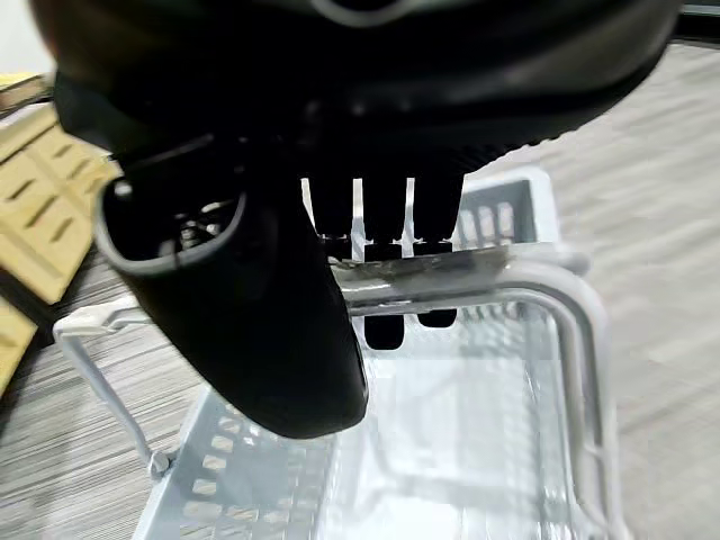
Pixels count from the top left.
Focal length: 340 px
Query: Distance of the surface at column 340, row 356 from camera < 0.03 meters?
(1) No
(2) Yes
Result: 1
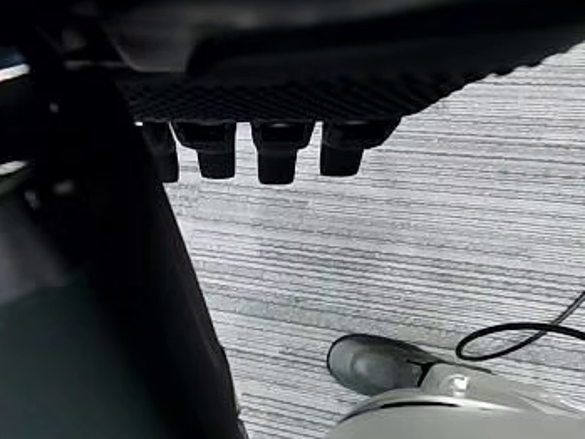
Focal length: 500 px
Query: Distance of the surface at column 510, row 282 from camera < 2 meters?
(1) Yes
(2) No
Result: 1
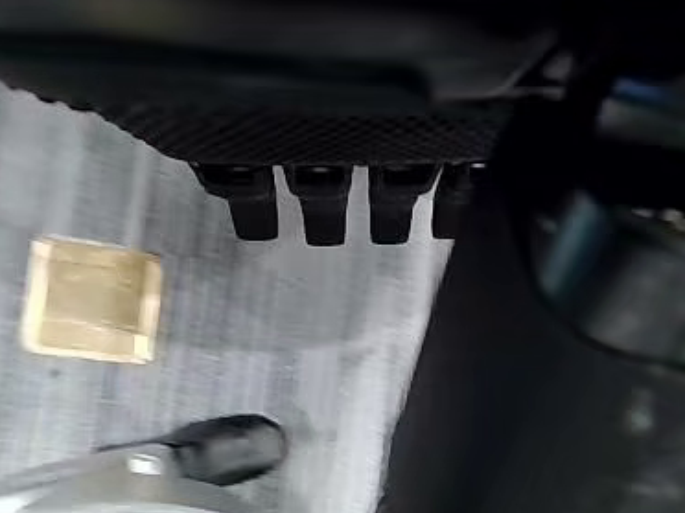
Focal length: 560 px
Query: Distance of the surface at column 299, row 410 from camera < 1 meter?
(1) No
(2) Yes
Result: 2
